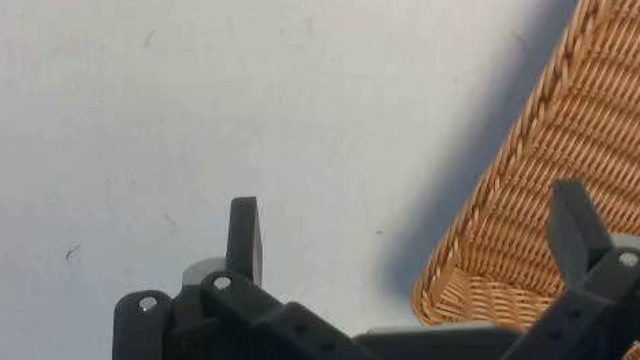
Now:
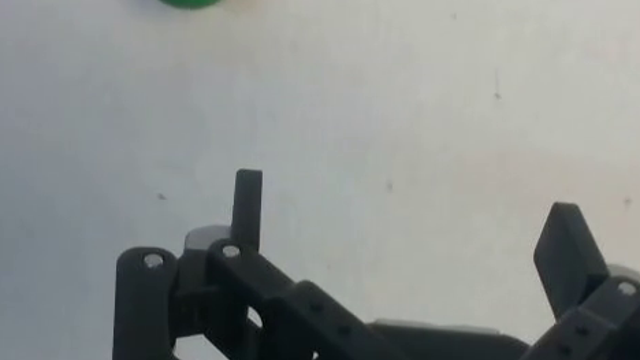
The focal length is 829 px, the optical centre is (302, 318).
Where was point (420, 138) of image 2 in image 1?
out of view
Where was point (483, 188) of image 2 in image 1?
out of view
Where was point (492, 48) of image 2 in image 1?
out of view
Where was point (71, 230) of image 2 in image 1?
out of view
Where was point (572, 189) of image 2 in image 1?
out of view
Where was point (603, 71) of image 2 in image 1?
out of view
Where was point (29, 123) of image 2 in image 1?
out of view
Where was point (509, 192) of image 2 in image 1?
out of view
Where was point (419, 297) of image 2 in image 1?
[178, 10]
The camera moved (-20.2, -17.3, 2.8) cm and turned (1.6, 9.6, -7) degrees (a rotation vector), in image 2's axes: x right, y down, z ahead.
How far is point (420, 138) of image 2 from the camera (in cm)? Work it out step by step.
In image 1: out of view, so can't triangulate
Estimated depth: about 40.7 cm
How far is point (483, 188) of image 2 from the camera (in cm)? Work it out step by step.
In image 1: out of view, so can't triangulate
Estimated depth: about 42.6 cm
